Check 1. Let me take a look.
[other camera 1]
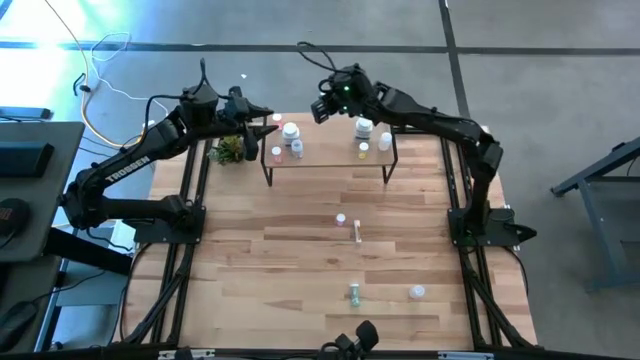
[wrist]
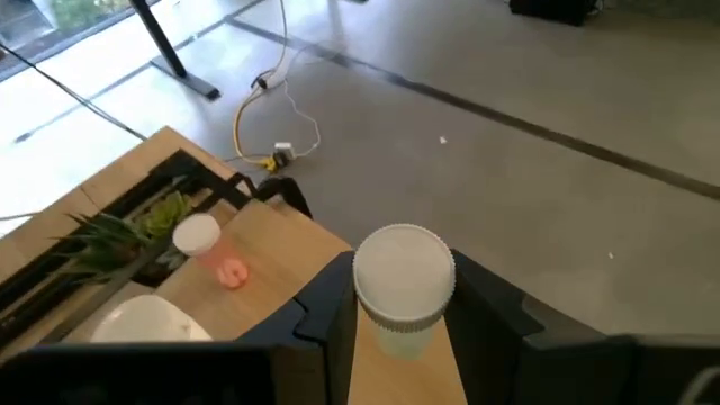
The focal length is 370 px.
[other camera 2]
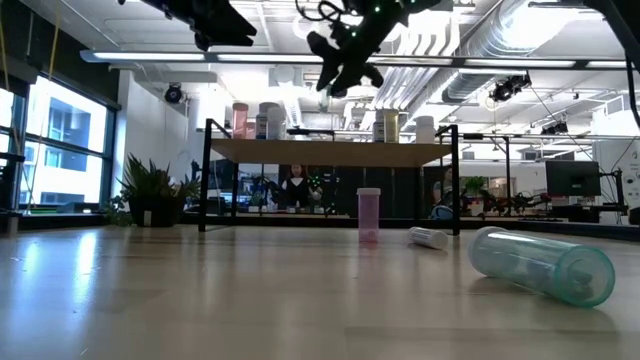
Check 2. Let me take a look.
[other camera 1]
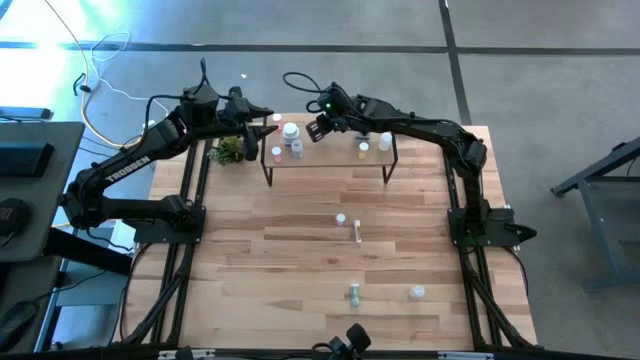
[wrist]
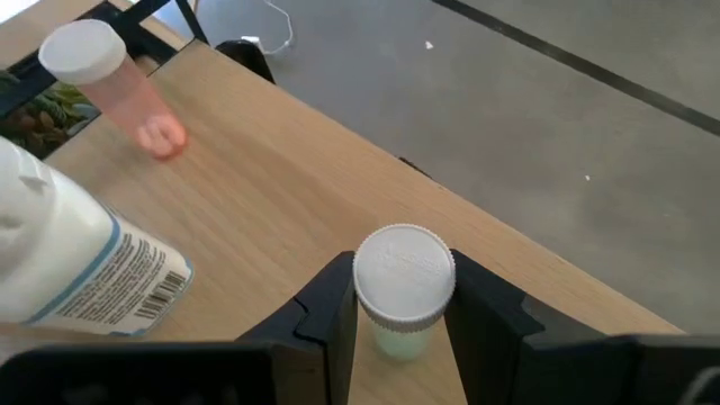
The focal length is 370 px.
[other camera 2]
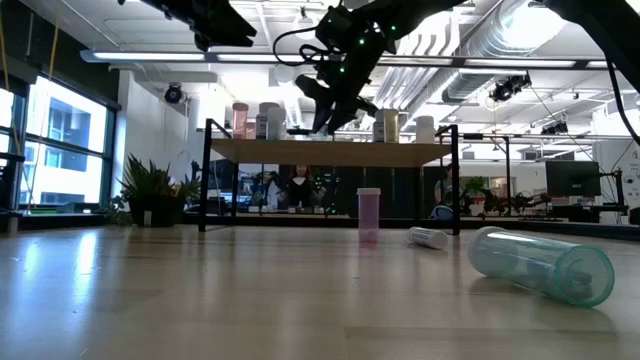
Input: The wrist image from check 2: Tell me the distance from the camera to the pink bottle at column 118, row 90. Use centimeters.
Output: 14.1 cm
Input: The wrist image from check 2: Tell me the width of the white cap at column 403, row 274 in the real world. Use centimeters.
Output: 2.4 cm
